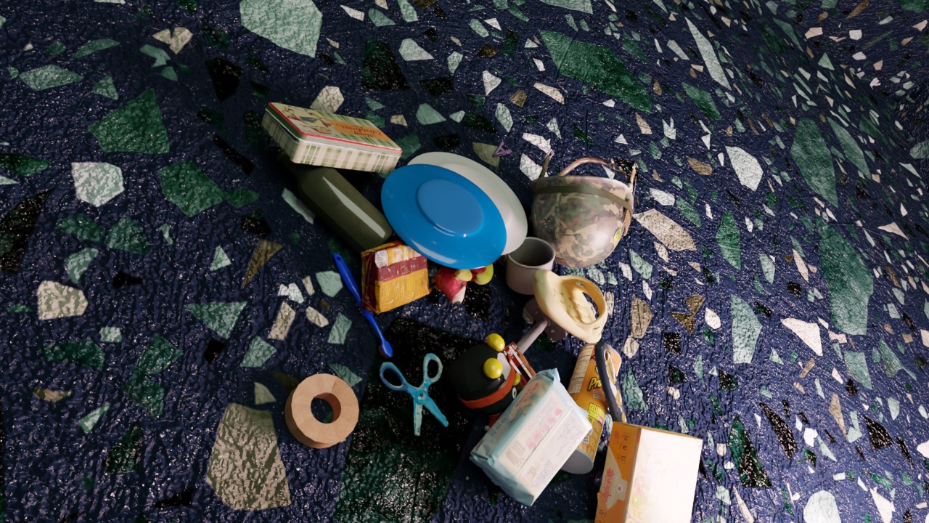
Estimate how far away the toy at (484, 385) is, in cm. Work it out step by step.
Edge pixels: (452, 390), (503, 339)
Real span across the view ≈ 11.0 cm
Span in pixels = √((503 - 452)² + (390 - 339)²) = 72 px
Focal length ≈ 670 px
Distance from the camera = focal length · real span / span in pixels = 670 · 11.0 / 72 = 102.4 cm
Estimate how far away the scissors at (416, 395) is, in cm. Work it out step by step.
Edge pixels: (430, 353), (444, 426)
Real span across the view ≈ 11.1 cm
Span in pixels = √((444 - 430)² + (426 - 353)²) = 74 px
Distance from the camera = focal length · real span / span in pixels = 670 · 11.1 / 74 = 100.5 cm
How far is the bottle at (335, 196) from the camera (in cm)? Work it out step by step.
Edge pixels: (280, 152), (379, 246)
Real span across the view ≈ 20.9 cm
Span in pixels = √((379 - 280)² + (246 - 152)²) = 137 px
Distance from the camera = focal length · real span / span in pixels = 670 · 20.9 / 137 = 102.2 cm
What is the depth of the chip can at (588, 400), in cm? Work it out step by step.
Edge pixels: (593, 344), (584, 474)
Real span across the view ≈ 21.7 cm
Span in pixels = √((593 - 584)² + (474 - 344)²) = 130 px
Distance from the camera = focal length · real span / span in pixels = 670 · 21.7 / 130 = 111.8 cm
